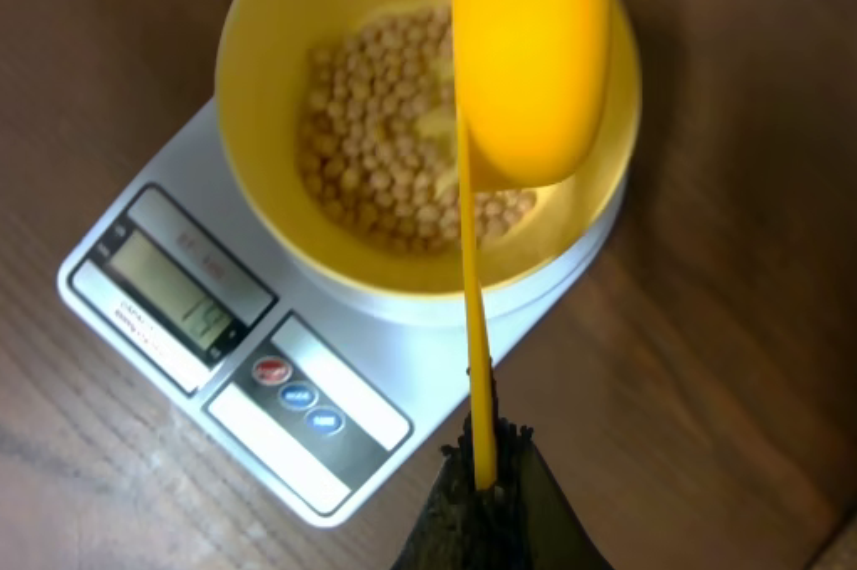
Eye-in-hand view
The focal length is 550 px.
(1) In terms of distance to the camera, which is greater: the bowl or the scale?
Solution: the scale
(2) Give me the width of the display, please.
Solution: 0.7 inches
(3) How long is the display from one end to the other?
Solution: 2.0 inches
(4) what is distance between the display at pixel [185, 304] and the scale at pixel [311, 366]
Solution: 2.1 inches
